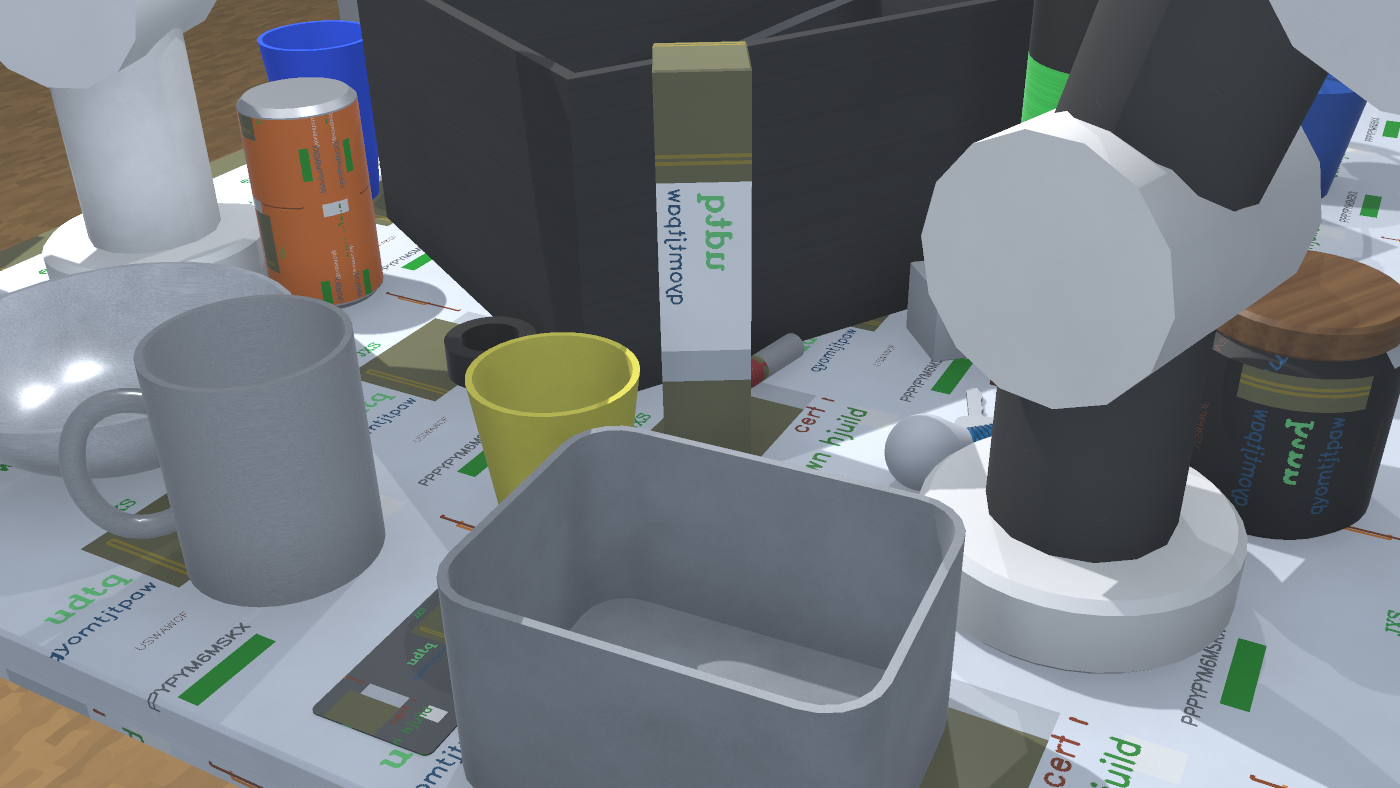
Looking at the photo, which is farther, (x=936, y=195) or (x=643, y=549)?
(x=643, y=549)

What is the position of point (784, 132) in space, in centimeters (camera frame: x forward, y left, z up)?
(68.4, -4.3, 13.2)

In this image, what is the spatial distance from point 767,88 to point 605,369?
17.8 cm

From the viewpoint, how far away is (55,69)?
0.715m

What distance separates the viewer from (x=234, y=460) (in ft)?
1.707

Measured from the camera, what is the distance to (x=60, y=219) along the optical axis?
9.185 feet

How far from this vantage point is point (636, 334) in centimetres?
69.0

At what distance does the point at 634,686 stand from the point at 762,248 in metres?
0.349

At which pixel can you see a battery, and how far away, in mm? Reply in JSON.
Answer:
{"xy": [775, 357], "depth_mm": 711}

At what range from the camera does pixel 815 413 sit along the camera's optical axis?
26.91 inches

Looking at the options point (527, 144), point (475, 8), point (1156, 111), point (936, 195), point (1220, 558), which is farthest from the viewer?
point (475, 8)

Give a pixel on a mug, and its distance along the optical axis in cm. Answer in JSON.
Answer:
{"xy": [249, 449], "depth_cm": 51.9}

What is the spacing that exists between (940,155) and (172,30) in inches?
16.95

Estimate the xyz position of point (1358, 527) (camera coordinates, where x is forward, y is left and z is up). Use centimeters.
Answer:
(59.2, -28.7, -5.8)

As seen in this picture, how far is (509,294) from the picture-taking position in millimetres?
750

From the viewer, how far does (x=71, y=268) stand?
77.0 cm

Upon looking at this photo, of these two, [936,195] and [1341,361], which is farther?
[1341,361]

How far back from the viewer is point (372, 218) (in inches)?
31.29

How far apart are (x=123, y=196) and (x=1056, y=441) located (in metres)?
0.545
